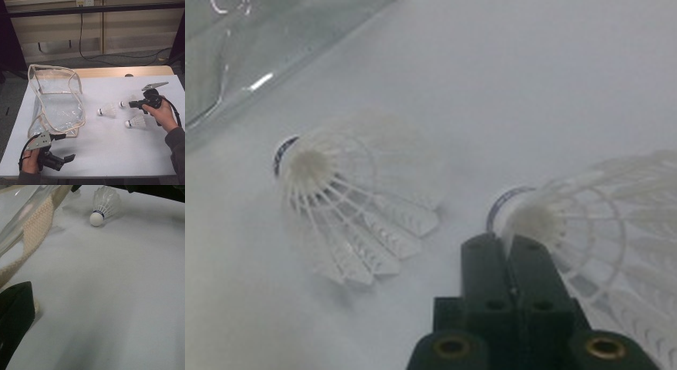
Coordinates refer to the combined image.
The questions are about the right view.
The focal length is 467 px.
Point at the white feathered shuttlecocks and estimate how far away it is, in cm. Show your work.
Pixel: (355, 197)
Endpoints: (291, 226), (434, 169)
Size in the image = √((434 - 291)² + (226 - 169)²) = 154 px
Physical size ≈ 6.7 cm
Depth = focal length · physical size / size in the image = 467 · 6.7 / 154 = 20.3 cm
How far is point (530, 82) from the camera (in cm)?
22.2
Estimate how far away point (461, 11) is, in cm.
26.8
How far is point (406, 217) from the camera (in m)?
0.193
